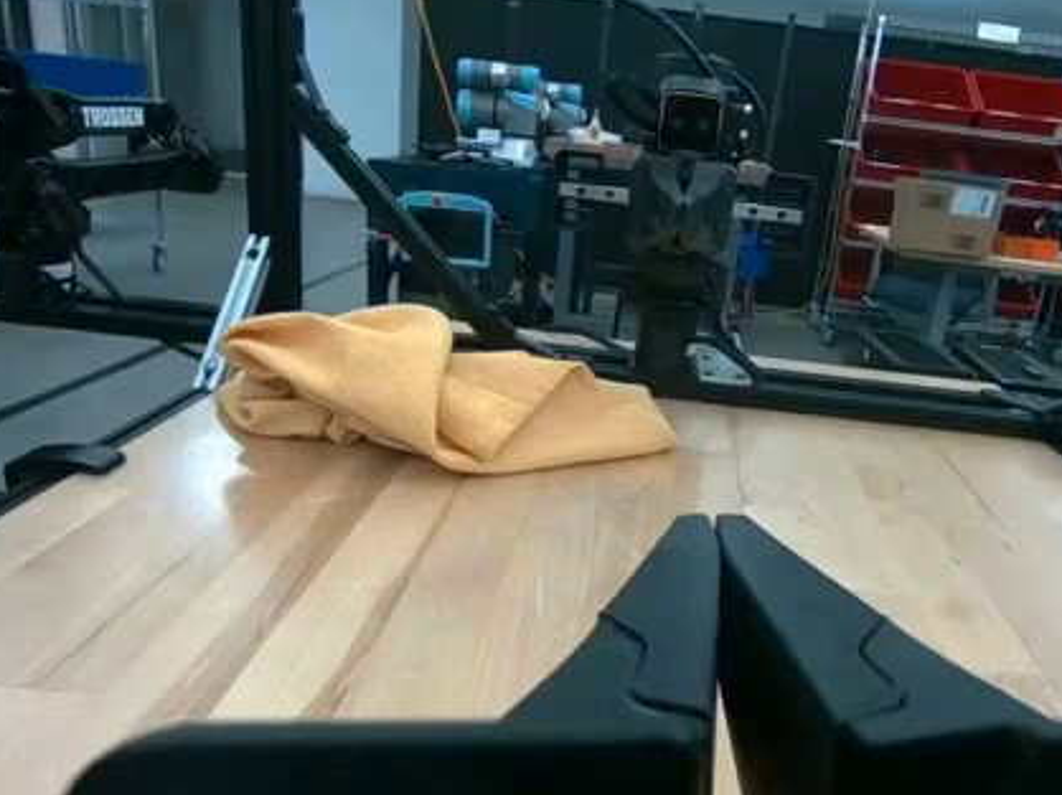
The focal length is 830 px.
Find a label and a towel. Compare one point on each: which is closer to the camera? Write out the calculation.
Label: pixel (976, 199), depth ~ 271.4 cm
Towel: pixel (349, 377), depth ~ 54.5 cm
Compare the depths: 54.5 < 271.4
Closer: towel
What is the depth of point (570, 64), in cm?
401.2
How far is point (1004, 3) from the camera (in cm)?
405.1
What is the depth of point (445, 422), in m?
0.55
